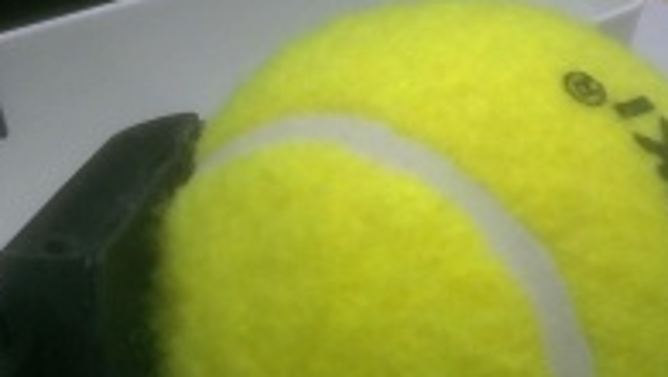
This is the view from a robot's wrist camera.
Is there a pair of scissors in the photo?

No

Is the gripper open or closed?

Can't tell; only one finger is visible

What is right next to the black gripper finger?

A yellow tennis ball

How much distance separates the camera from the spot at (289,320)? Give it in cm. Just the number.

5.3

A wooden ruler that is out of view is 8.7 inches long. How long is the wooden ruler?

The wooden ruler is 8.7 inches long.

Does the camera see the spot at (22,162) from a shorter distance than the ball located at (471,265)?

no

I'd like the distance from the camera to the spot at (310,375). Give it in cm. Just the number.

5.3

